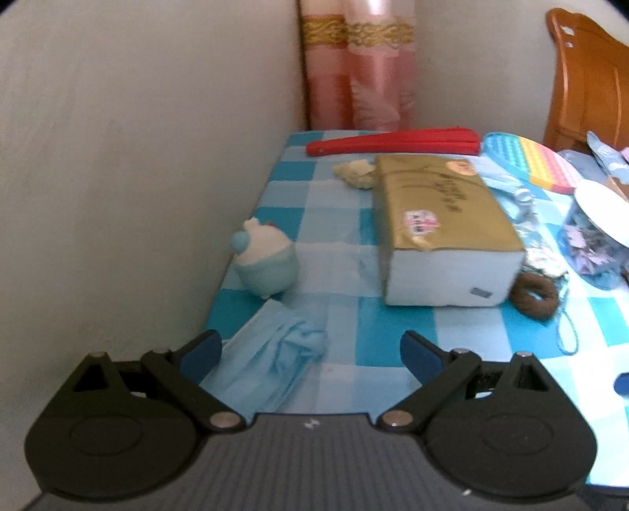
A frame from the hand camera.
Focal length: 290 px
| larger camera distance the cream plush near (354,173) or the small teal-and-white plush toy near (263,260) | the cream plush |
| point (139,292) camera range | 13 cm |
| Euclidean distance the gold tissue pack near (436,220) to the brown scrunchie near (535,297) | 12 cm |
| viewer distance to the rainbow pop-it toy near (531,161) | 36 cm |
